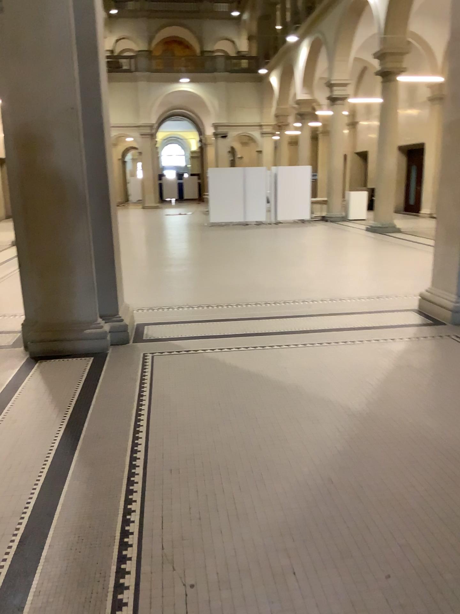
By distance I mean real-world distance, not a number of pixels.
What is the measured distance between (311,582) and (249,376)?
214 cm

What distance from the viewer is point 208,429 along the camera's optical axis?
3209 millimetres

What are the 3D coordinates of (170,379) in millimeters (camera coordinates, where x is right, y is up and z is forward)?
(-468, -625, 4031)

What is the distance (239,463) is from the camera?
2.81m

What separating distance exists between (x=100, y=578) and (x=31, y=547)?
15.1 inches

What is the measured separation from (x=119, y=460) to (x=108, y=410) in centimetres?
68

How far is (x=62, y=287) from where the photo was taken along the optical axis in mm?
4668

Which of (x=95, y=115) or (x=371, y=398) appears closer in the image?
(x=371, y=398)

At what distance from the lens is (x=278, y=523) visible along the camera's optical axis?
232cm

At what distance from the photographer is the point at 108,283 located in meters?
4.89

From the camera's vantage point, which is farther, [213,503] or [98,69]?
[98,69]

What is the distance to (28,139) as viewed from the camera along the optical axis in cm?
434

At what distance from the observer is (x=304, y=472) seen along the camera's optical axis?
2.71 metres

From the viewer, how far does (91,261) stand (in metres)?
4.78

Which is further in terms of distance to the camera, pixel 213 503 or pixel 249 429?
pixel 249 429

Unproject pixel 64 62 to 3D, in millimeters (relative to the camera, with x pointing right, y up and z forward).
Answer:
(-1391, 2012, 4293)

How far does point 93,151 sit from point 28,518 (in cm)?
330

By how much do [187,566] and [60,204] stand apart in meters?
3.38

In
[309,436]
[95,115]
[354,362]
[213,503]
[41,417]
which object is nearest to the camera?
[213,503]

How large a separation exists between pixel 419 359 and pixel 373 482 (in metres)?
1.99

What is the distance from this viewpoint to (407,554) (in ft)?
6.93

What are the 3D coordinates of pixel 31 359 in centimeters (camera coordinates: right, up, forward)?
(-175, -52, 448)

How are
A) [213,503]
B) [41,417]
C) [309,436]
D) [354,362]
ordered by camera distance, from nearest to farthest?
[213,503], [309,436], [41,417], [354,362]
